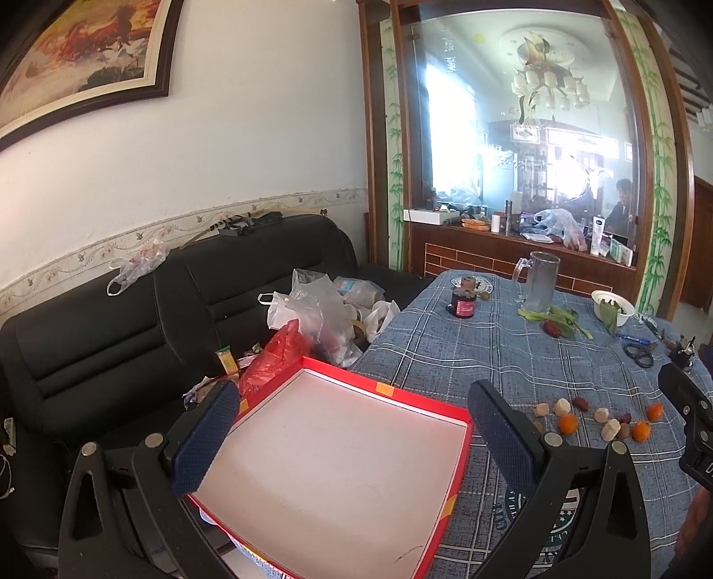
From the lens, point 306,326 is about 0.859 m away.
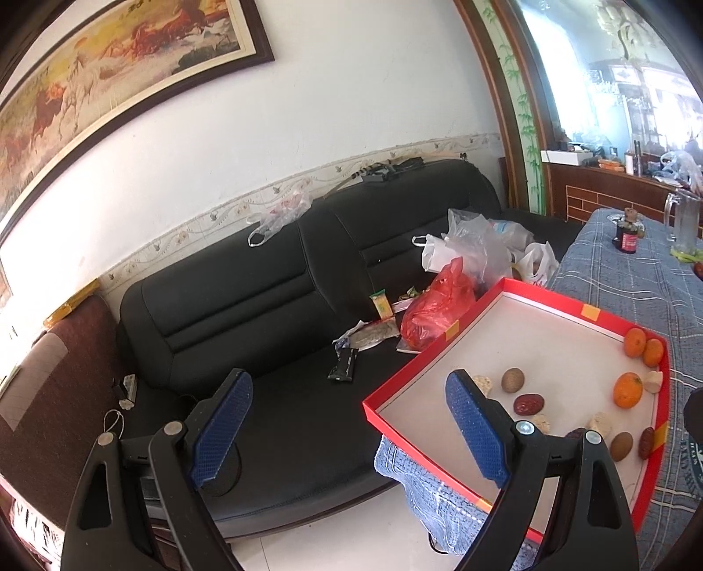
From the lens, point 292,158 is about 1.059 m away.
